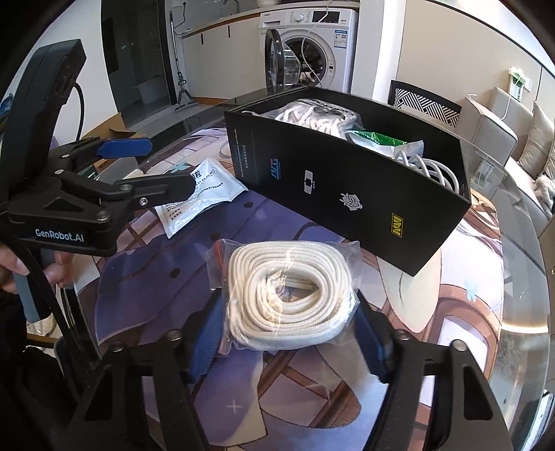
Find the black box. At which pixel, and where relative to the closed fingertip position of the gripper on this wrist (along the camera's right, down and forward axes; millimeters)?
[347,194], offset (36, -65, 0)

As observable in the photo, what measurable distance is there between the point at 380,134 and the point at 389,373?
0.612ft

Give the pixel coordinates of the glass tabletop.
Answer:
[513,312]

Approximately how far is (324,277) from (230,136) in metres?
0.134

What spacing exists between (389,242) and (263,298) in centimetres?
9.0

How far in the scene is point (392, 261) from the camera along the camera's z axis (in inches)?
5.52

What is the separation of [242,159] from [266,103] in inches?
2.34

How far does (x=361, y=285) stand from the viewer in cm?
13.4

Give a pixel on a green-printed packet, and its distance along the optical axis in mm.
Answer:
(378, 140), 166 mm

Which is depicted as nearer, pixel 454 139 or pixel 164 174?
pixel 164 174

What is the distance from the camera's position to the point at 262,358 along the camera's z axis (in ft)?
0.347

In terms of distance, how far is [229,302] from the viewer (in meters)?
0.099

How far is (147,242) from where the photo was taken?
6.11 inches

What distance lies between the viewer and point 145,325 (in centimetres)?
11.3

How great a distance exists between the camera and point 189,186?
12.1cm

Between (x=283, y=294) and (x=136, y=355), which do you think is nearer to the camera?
(x=136, y=355)

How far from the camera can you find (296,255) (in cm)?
10.8

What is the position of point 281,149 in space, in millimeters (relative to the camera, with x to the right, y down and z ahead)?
(-4, -62, 135)

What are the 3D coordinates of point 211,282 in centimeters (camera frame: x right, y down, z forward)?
(-5.1, 2.8, 13.4)

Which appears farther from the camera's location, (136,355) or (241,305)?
(241,305)
